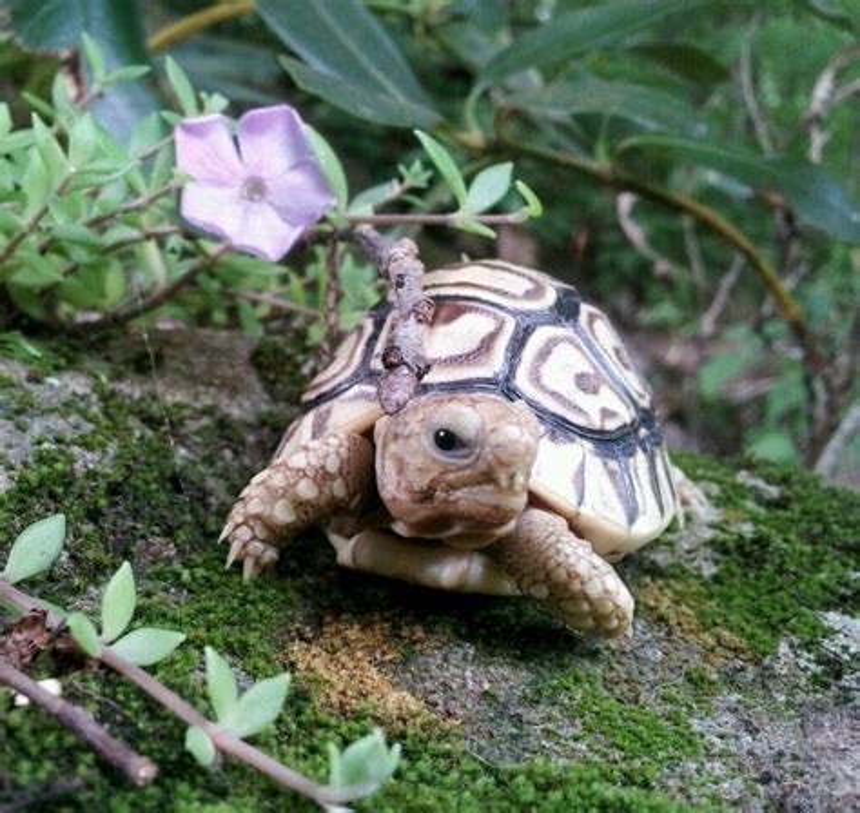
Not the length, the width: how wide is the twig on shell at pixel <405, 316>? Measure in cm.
0.4 centimetres
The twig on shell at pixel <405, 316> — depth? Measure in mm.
184 millimetres
